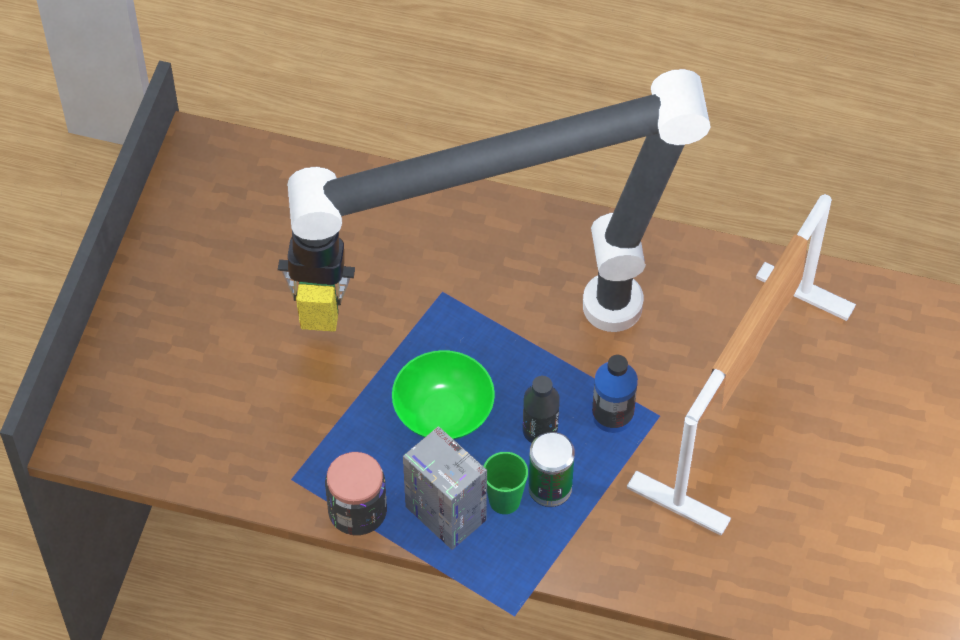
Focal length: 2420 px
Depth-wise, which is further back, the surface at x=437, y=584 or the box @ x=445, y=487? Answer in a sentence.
I'd go with the surface at x=437, y=584.
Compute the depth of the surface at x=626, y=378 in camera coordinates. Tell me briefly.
Depth: 3.61m.
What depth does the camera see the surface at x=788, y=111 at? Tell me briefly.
Looks like 4.95m.
